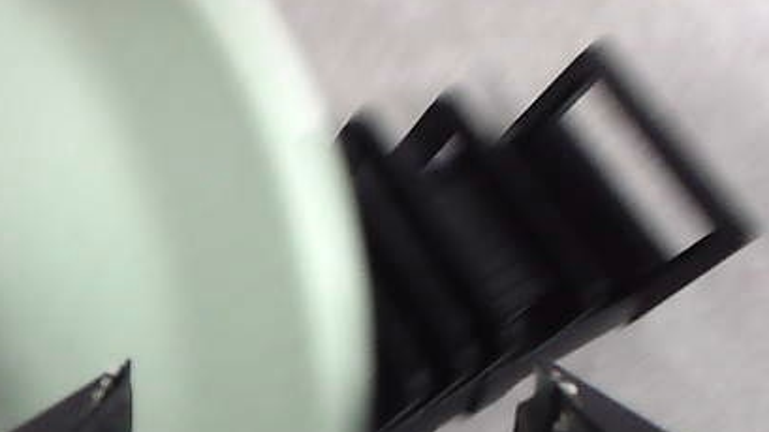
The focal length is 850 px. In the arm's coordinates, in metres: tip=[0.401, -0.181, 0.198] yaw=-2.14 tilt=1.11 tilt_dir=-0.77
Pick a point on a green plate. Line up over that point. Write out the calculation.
Green plate: at (76, 201)
Where the gripper would land: (313, 417)
Error right in the image ~ -0.044 m
Error up in the image ~ 0.075 m
Image right, in the arm's axes = (cos(yaw), sin(yaw)) = (cos(-2.14), sin(-2.14)) = (-0.539, -0.842)
Image up, in the arm's axes = (-sin(yaw), cos(yaw)) = (0.842, -0.539)
Move = error right * image right + error up * image up = -0.044 * (-0.539, -0.842) + 0.075 * (0.842, -0.539) = (0.087, -0.003) m
New position = tip + move = (0.401, -0.181) + (0.087, -0.003) = (0.488, -0.184) m
Length of the move = sqrt(0.087**2 + (-0.003)**2) = 0.087 m
Lined up already (within 0.02 m)? 0.087 >= 0.02, so no
